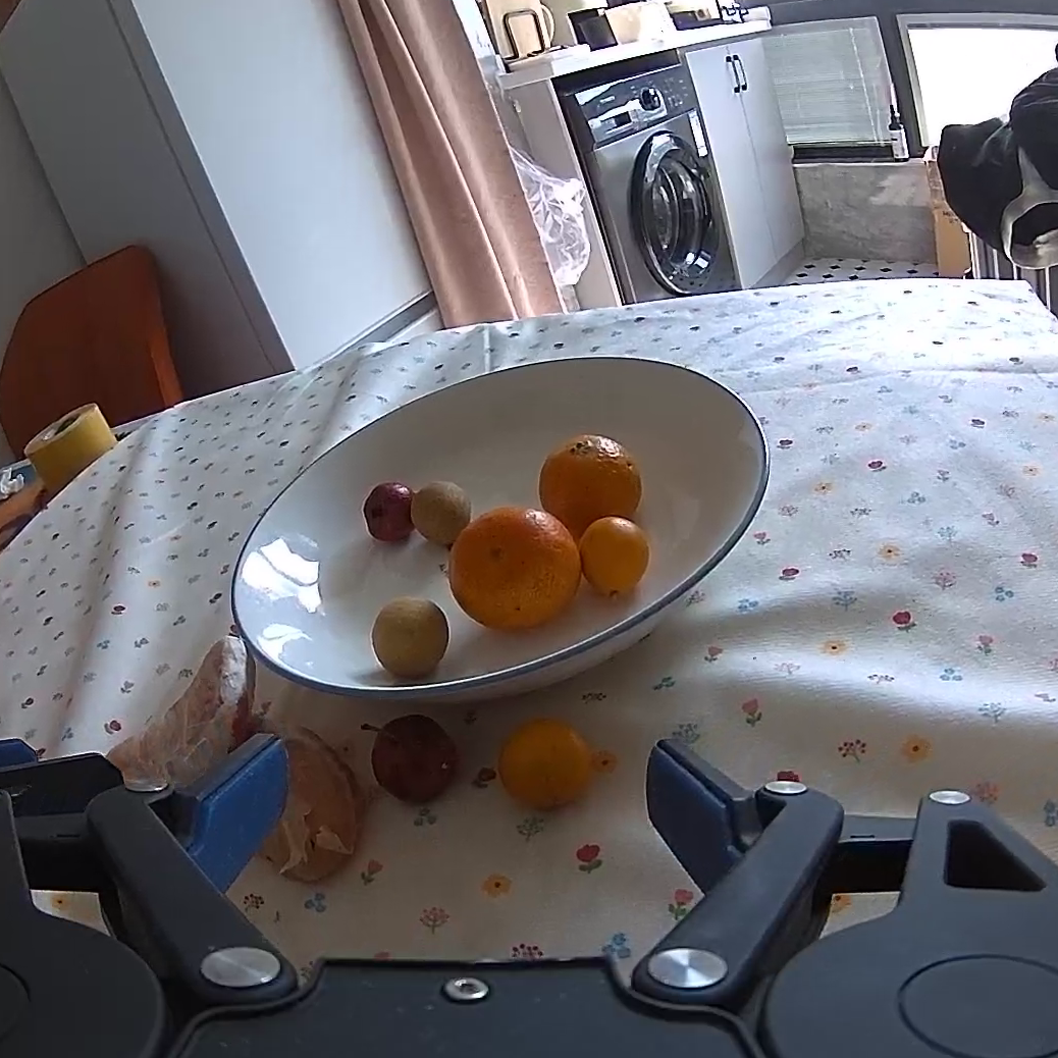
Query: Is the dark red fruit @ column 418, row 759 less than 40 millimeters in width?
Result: Yep.
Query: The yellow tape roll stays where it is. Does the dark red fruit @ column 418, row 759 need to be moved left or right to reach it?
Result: left
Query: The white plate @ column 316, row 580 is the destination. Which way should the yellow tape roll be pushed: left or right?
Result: right
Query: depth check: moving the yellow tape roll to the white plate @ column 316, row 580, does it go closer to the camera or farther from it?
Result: closer
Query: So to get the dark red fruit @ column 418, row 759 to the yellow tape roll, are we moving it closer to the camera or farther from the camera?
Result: farther
